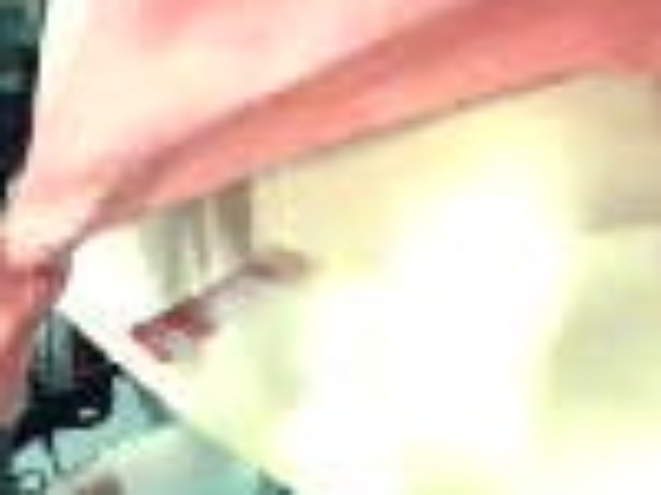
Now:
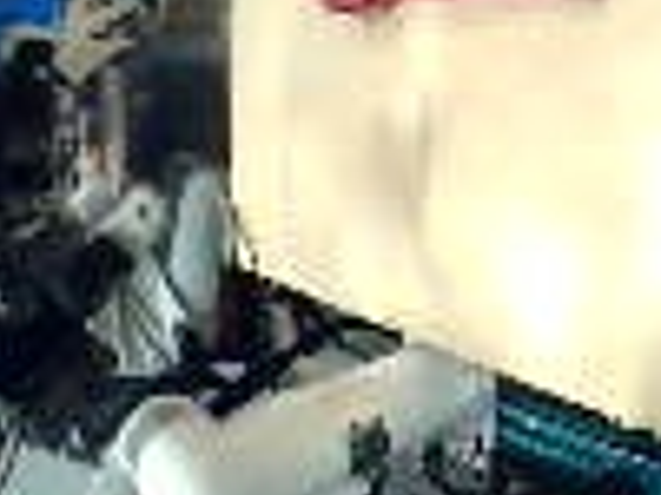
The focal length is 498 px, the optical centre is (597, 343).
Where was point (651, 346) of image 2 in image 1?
[404, 475]
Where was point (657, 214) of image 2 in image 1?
[393, 307]
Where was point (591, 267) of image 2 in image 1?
[326, 366]
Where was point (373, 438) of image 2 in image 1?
out of view
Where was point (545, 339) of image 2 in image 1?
[292, 445]
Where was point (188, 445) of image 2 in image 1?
out of view
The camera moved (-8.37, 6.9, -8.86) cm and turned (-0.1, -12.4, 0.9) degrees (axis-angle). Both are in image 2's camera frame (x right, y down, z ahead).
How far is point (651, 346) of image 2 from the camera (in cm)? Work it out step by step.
In image 1: (404, 475)
Lens distortion: too large to triangulate
Depth ≈ 35.5 cm
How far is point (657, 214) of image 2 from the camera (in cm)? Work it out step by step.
In image 1: (393, 307)
Lens distortion: too large to triangulate
Depth ≈ 32.1 cm
